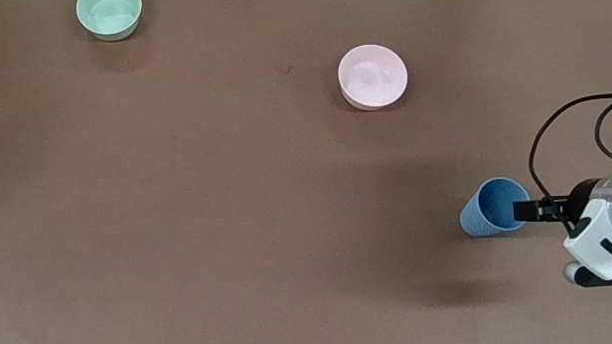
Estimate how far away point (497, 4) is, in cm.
124.2
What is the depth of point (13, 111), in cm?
118.1
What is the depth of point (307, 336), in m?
1.03
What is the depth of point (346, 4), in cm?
124.6
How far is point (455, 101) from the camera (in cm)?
116.8
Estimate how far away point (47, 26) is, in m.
1.25
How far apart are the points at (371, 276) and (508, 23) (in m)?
0.56
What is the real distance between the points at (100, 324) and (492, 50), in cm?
85.2
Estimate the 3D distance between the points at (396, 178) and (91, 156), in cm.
52.9
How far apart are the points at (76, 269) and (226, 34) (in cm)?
50.9
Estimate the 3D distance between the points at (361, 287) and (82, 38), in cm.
67.2
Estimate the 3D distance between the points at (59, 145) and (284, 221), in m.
0.42
